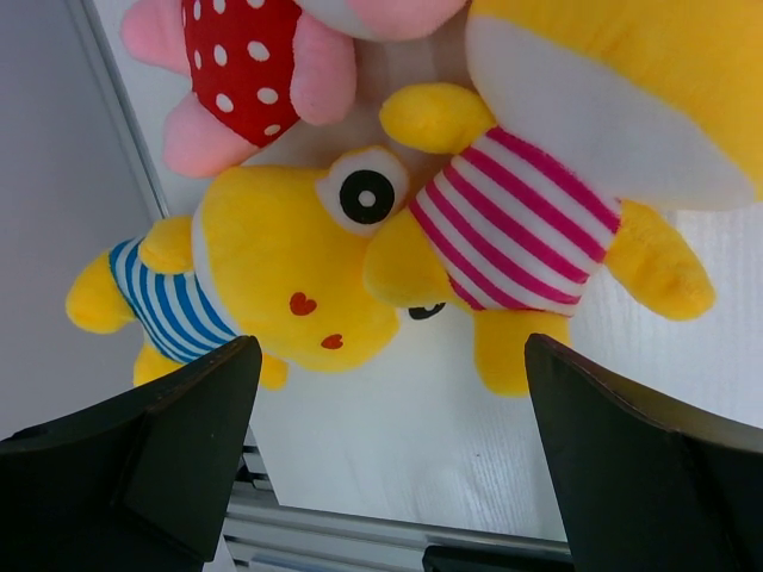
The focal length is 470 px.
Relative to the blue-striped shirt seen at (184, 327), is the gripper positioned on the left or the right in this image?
Right
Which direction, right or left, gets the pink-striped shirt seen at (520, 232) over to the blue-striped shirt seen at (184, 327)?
Left
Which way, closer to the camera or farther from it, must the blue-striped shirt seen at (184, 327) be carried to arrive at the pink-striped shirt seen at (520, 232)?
Closer
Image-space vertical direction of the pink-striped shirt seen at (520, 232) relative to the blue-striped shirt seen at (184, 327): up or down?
Up
